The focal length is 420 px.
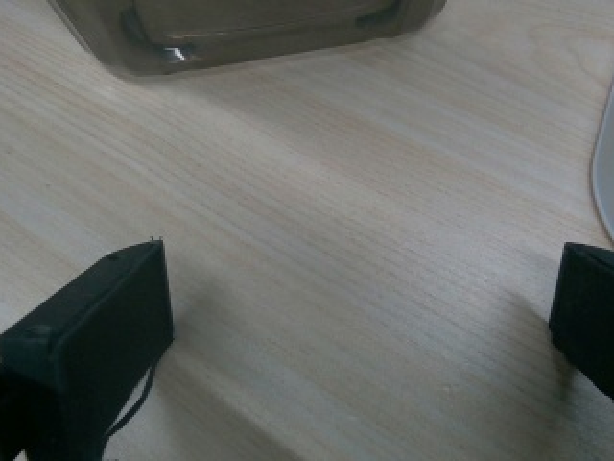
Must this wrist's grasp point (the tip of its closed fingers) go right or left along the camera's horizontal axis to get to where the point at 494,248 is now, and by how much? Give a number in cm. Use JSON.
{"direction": "right", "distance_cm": 3.6}

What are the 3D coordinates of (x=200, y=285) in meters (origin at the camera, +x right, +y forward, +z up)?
(-0.026, 0.104, -0.014)

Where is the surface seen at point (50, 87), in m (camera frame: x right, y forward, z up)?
(-0.082, 0.136, 0.046)

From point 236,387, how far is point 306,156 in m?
0.06

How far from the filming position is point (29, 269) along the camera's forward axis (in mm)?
107

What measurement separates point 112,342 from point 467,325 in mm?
75

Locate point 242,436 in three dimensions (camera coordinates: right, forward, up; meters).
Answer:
(-0.013, 0.088, -0.044)

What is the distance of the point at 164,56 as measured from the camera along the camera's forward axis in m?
0.13

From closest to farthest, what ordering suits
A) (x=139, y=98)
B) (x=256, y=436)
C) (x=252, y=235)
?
(x=256, y=436) < (x=252, y=235) < (x=139, y=98)

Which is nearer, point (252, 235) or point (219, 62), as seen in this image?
point (252, 235)

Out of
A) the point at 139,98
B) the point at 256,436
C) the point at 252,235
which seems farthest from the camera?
the point at 139,98

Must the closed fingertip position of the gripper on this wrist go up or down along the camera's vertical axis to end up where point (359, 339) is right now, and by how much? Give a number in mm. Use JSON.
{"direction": "down", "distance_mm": 19}

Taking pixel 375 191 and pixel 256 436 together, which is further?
pixel 375 191

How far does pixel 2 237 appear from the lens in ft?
0.37

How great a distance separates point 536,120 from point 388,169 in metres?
0.05

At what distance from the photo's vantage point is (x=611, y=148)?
0.11 metres

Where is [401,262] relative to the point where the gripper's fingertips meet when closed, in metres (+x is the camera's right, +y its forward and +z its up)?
(0.011, -0.007, -0.002)

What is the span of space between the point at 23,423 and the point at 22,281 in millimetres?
60

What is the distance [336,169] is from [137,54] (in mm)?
70

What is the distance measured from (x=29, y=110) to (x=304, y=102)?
0.09m

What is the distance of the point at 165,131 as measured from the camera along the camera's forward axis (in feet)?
0.41

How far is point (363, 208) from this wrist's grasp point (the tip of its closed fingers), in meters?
0.01

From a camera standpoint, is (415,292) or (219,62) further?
(219,62)

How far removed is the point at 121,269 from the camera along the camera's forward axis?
0.07 meters

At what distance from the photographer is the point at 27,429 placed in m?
0.06

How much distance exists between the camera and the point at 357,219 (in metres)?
0.11

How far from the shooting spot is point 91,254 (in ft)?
0.36
